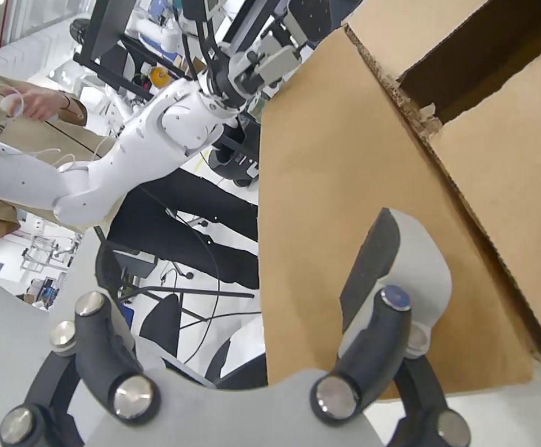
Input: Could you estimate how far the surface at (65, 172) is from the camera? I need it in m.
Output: roughly 0.476m
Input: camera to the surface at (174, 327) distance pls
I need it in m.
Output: roughly 1.038m
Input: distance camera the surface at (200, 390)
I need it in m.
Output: roughly 0.063m
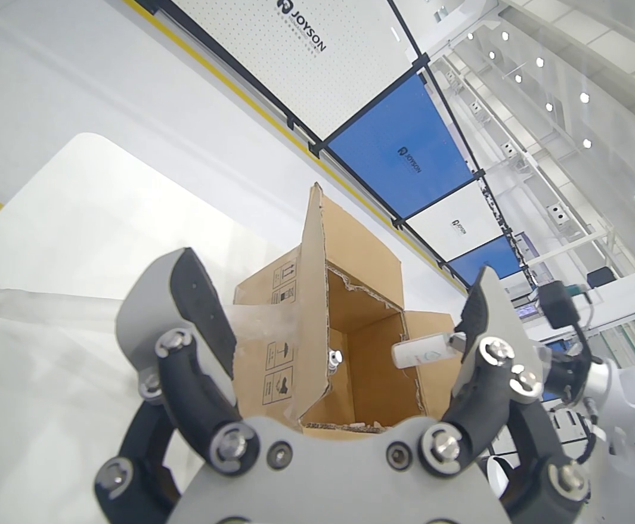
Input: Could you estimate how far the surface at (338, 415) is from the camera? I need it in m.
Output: roughly 0.543m
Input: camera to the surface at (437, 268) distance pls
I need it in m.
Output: roughly 4.034m
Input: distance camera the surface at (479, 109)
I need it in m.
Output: roughly 5.496m
